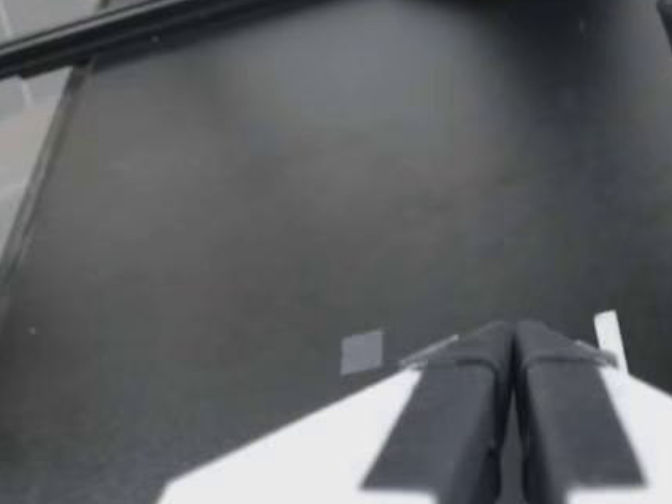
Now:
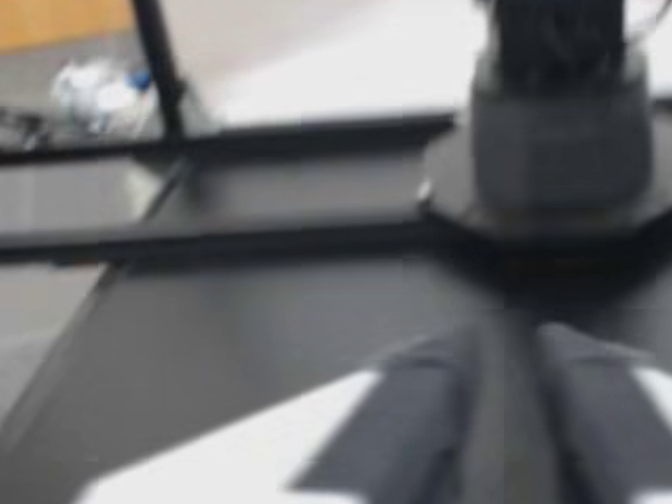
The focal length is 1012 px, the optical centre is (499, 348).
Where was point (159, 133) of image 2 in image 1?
out of view
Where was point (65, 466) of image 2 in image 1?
[76, 264]
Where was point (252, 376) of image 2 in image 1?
[234, 143]
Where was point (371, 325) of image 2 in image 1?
[342, 68]
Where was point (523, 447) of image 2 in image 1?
[509, 156]
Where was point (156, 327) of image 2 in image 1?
[132, 115]
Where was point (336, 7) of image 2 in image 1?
out of view
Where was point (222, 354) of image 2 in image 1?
[202, 127]
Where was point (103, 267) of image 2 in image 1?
[68, 71]
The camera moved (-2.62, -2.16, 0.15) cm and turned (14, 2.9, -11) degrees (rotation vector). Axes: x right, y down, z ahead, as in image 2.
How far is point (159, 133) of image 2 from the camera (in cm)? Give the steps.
In image 1: out of view, so can't triangulate
Depth by eye ≈ 86.4 cm
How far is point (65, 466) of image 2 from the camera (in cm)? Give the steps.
In image 1: (76, 264)
Lens distortion: small
Corrected for the turn = (76, 264) rotated by (-14, -2.9, 11) degrees = (15, 426)
Shift in x = 15 - 65 = -50 px
Pixels from centre = 15 - 499 = -484 px
Depth = (focal length * move right - pixels from centre * move ahead) / shift = (1012 * (-2.62) - (-484) * 0.15) / (-50) = (-2651.44 - (-72.6)) / (-50) = -2578.84 / (-50) = 51.6 cm
